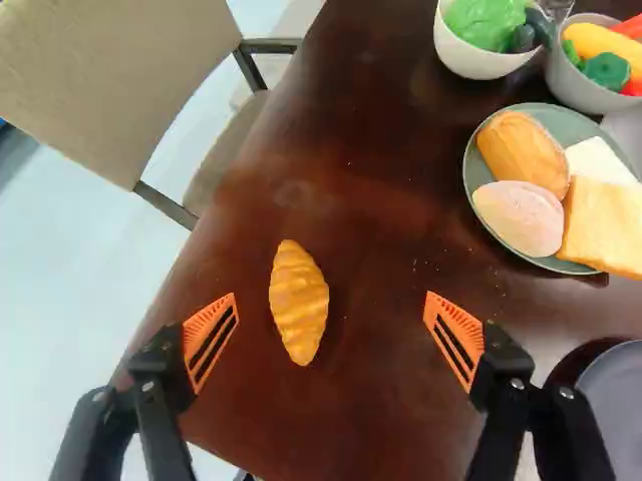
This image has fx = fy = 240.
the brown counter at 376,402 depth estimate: 10.7 inches
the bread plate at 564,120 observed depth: 13.6 inches
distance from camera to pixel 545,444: 3.9 inches
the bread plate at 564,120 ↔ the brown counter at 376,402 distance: 18.8 inches
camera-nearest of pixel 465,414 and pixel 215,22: Pixel 465,414
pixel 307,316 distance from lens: 10.3 inches
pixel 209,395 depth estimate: 10.9 inches
